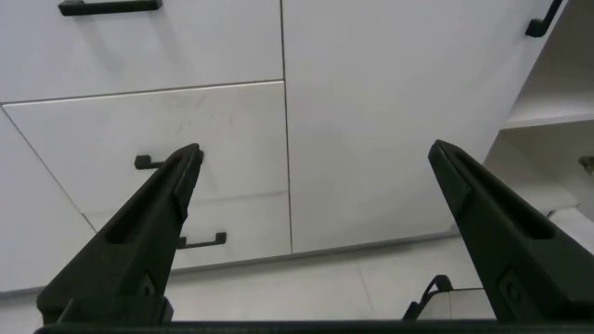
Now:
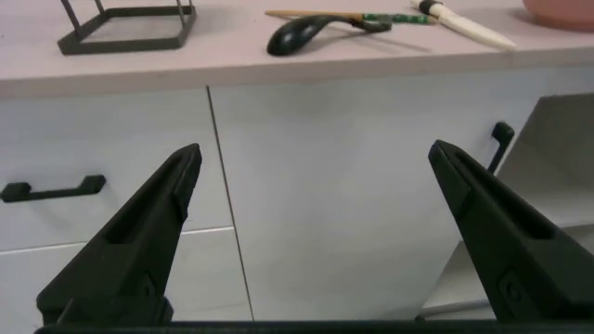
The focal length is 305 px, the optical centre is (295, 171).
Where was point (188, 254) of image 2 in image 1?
[236, 115]
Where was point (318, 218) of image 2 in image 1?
[368, 73]
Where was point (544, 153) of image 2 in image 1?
[576, 65]
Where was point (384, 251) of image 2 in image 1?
[427, 129]
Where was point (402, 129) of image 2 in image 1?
out of view
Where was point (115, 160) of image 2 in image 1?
out of view
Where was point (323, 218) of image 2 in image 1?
[373, 74]
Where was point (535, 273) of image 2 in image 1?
on the gripper
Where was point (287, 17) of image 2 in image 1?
out of view
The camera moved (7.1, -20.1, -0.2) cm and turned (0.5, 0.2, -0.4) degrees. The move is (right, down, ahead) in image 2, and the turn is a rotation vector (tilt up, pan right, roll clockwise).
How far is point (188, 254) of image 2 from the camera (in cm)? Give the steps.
Match in image 1: (236, 115)
Lens distortion: small
Without the rotation = (236, 115) rotated by (-0.5, -0.2, 0.4) degrees = (235, 117)
Parallax in y = 117 - 254 = -137 px
Pixels from centre = 117 - 171 = -54 px
Depth = (focal length * move down - pixels from centre * move ahead) / parallax = (305 * (-20.1) - (-54) * (-0.2)) / (-137) = (-6130.5 - 10.8) / (-137) = -6141.3 / (-137) = 44.8 cm
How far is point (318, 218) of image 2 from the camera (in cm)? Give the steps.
Match in image 1: (368, 73)
Lens distortion: small
Without the rotation = (368, 73) rotated by (-0.5, -0.2, 0.4) degrees = (367, 77)
Parallax in y = 77 - 218 = -141 px
Pixels from centre = 77 - 171 = -94 px
Depth = (focal length * move down - pixels from centre * move ahead) / parallax = (305 * (-20.1) - (-94) * (-0.2)) / (-141) = (-6130.5 - 18.8) / (-141) = -6149.3 / (-141) = 43.6 cm
